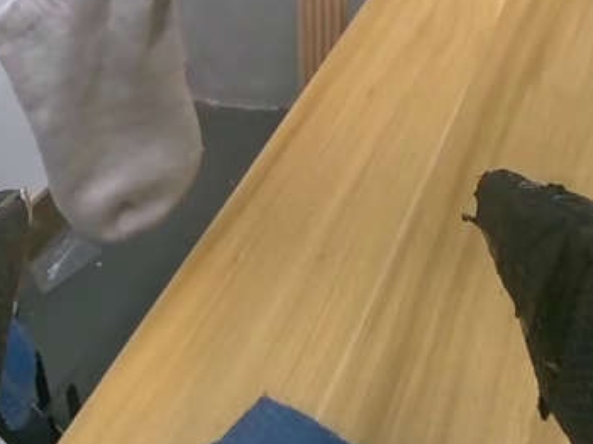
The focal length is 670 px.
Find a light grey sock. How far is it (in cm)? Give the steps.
Position in the image: (87, 38)
Edges: (25, 107), (182, 44)
Span in the image = sqrt((182 - 25)^2 + (107 - 44)^2) = 169 px
Physical span ≈ 7.0 cm
Distance = focal length * physical span / span in the image = 670 * 7.0 / 169 = 27.8 cm
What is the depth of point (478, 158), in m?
0.37
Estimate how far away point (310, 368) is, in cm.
29.6
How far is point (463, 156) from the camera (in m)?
0.37
